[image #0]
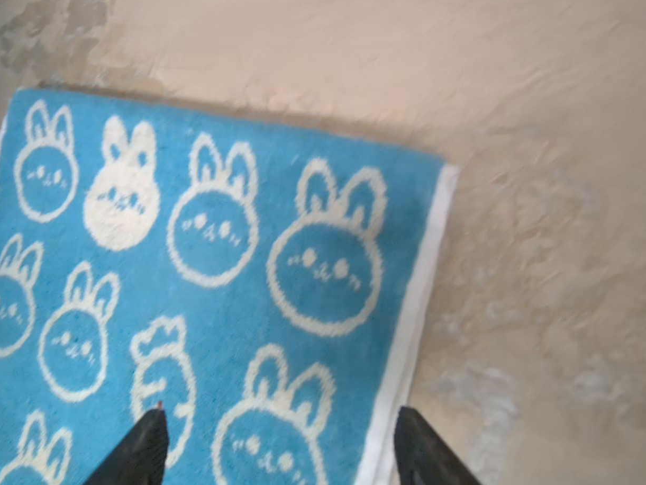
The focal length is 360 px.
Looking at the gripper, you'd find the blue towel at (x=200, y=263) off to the left in this shot.
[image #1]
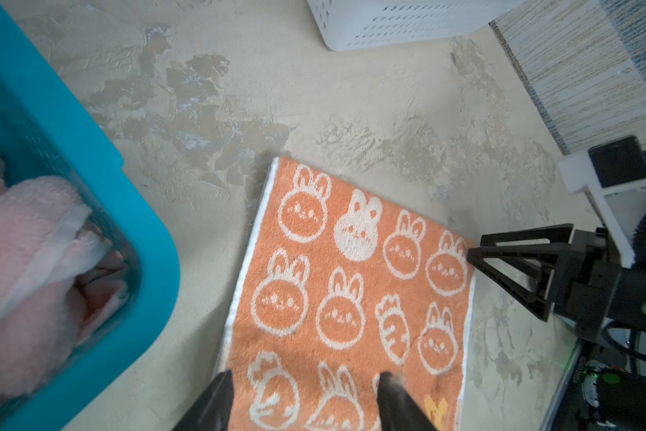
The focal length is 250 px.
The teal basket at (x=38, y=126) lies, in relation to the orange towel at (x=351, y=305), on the left side of it in the image.
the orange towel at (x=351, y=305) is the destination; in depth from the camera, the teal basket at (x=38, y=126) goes farther
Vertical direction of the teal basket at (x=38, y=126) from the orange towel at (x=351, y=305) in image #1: up
